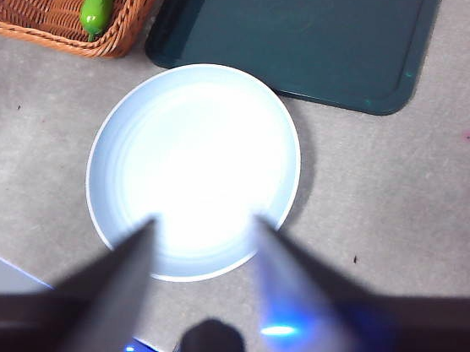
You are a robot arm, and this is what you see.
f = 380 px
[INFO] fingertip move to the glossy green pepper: Left 117 millimetres / up 64 millimetres / forward 331 millimetres.
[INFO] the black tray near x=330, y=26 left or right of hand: Right.
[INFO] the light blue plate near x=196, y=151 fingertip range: 244 millimetres.
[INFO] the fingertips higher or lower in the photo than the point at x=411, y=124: Lower.
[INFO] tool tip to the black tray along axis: 277 millimetres.
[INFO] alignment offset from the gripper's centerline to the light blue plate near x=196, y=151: Left 10 millimetres / down 63 millimetres.
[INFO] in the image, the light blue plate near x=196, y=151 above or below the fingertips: Above.
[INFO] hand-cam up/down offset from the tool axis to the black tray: Up 48 millimetres.
